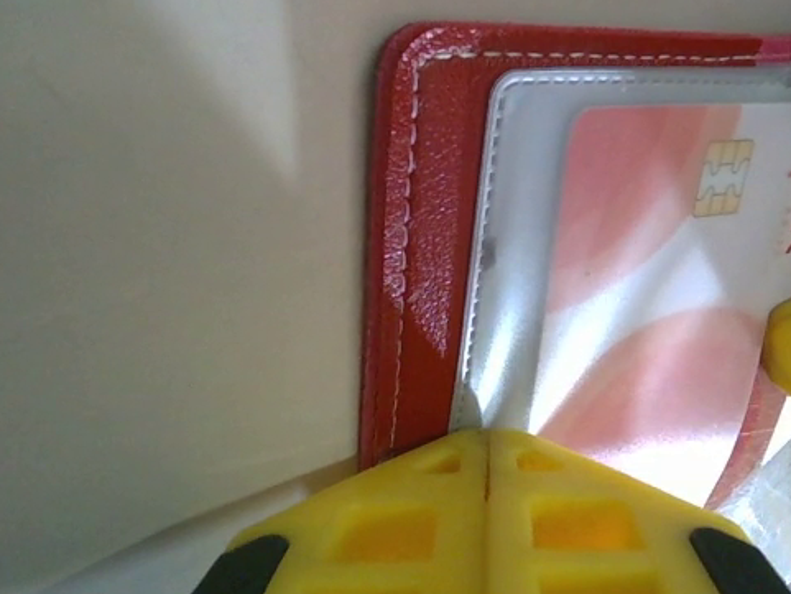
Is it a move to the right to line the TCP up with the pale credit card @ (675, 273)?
yep

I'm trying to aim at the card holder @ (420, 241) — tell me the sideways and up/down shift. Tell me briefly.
You'd go 0.8 cm left and 3.9 cm up.

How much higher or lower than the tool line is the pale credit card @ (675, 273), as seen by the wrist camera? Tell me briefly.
2.5 cm up relative to the gripper axis.

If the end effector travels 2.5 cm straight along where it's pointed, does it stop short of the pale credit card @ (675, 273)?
nope

